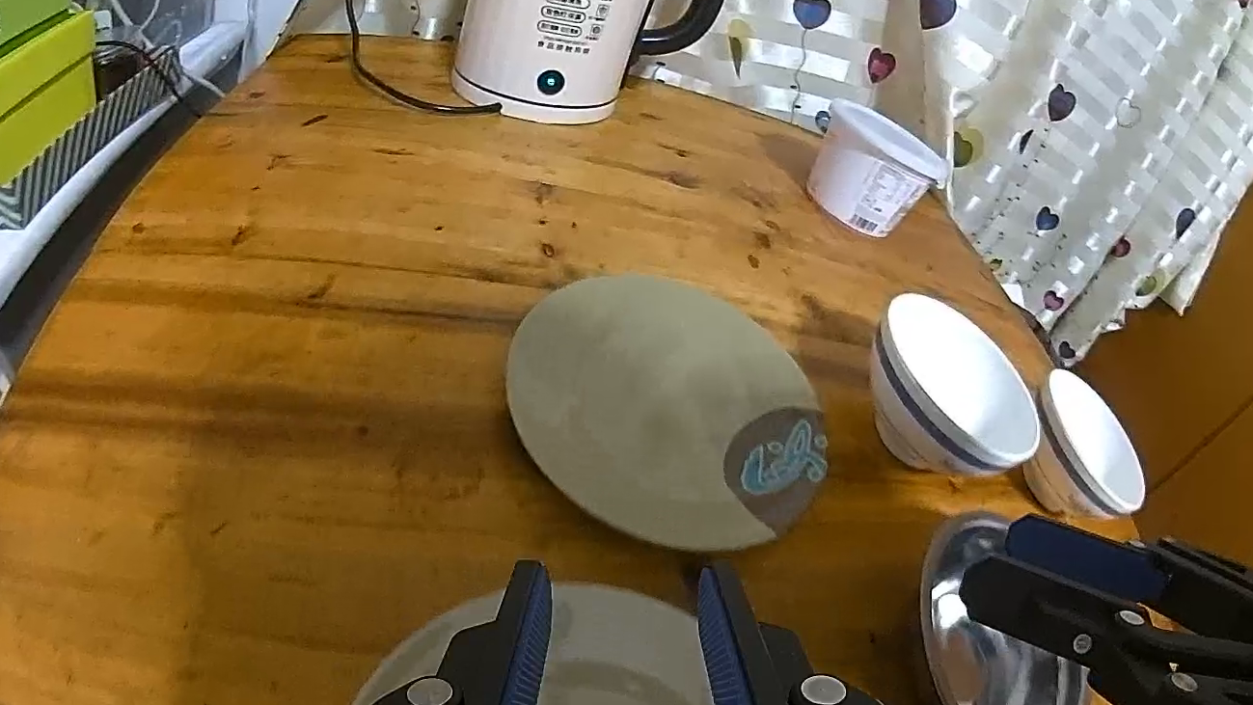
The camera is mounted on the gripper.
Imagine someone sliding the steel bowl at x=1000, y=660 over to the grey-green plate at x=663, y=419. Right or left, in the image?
left
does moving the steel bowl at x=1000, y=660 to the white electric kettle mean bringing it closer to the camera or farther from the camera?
farther
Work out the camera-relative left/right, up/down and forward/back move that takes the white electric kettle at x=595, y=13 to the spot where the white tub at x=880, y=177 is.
right: 22.9 cm; down: 9.8 cm; forward: 6.3 cm
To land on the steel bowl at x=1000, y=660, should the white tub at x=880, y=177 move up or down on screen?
down
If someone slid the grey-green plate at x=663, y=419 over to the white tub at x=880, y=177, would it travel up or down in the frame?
up
